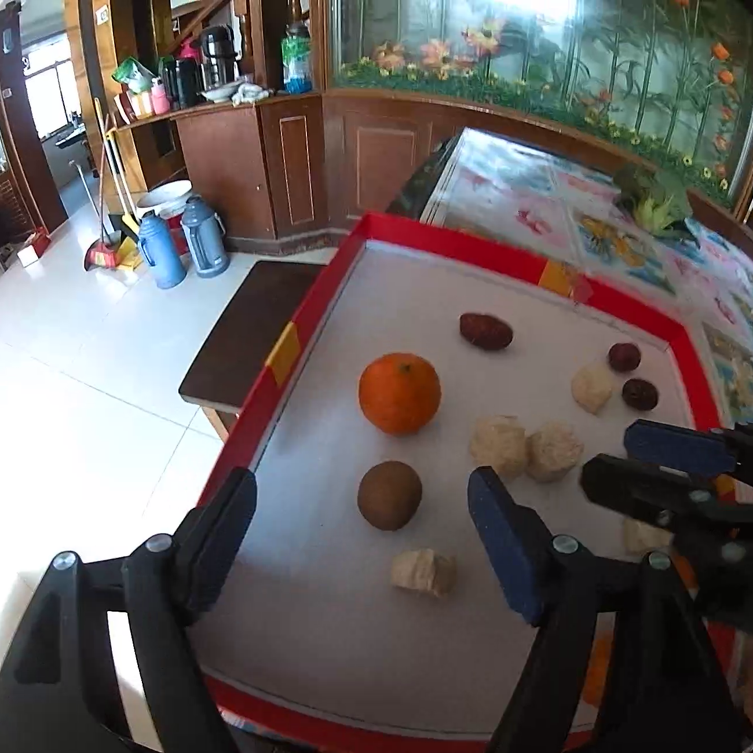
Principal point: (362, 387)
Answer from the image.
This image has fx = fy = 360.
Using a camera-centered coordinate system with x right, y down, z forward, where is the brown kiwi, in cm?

(1.0, 4.0, 11.9)

